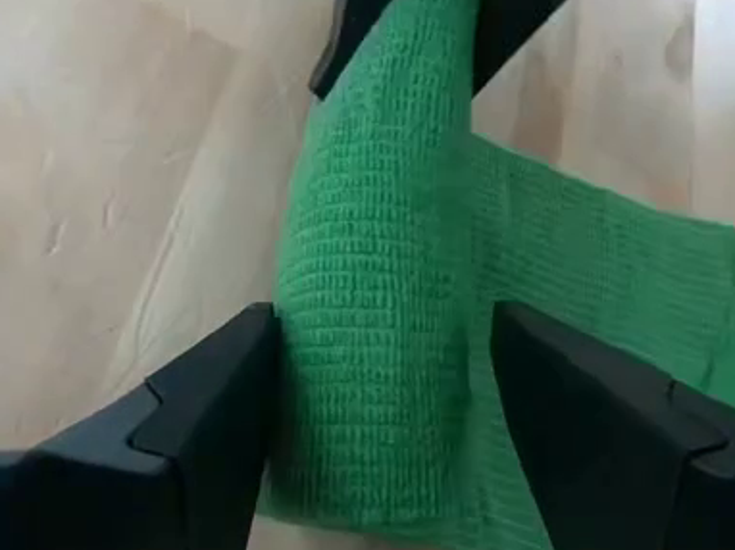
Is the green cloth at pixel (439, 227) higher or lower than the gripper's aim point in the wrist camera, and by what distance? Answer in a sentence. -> Offset is 1.8 cm up.
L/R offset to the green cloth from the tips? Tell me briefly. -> Something like 1.0 cm to the right.
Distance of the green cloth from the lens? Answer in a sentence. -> It's roughly 10.6 cm from the lens.
